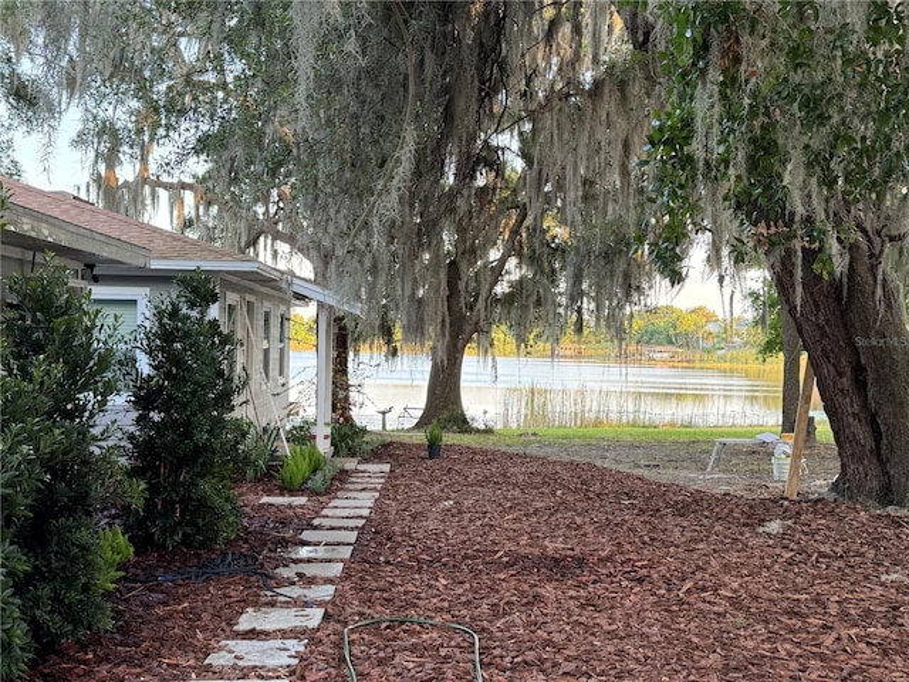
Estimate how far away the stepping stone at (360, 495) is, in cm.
722.1
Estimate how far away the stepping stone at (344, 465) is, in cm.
909.4
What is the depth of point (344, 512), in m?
6.379
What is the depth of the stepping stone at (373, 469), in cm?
906.2
